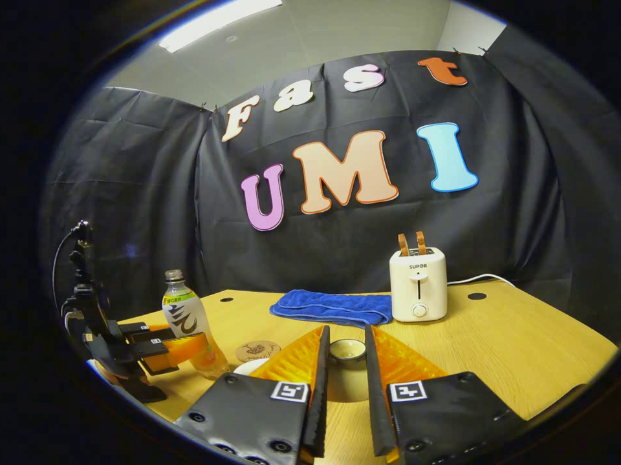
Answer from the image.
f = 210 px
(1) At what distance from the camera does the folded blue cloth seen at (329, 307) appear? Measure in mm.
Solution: Its depth is about 509 mm.
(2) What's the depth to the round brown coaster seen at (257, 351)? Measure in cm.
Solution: Looks like 35.1 cm.
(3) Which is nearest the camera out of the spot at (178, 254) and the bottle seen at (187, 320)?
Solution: The bottle seen at (187, 320) is nearer.
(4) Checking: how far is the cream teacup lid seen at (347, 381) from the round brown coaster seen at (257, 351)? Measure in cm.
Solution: The distance is about 34.4 cm.
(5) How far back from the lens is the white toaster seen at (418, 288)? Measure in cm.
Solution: Somewhere near 36.8 cm.
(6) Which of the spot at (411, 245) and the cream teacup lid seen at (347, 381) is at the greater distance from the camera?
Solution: The spot at (411, 245) sits farther back.
